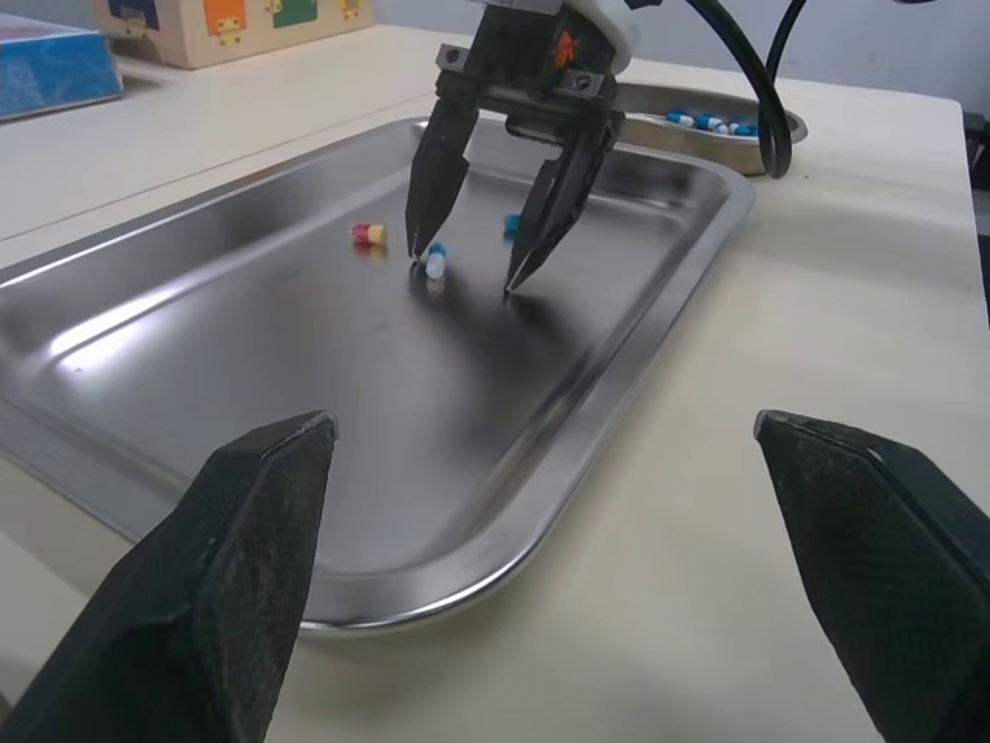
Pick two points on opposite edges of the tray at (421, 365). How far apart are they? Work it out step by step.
Actual size ≈ 21.6 cm
Edges: (71, 498), (715, 254)
Size in pixels = √((715 − 71)² + (498 − 254)²) = 689 px
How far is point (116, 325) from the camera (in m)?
0.23
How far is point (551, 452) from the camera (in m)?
0.15
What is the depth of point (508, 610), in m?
0.13
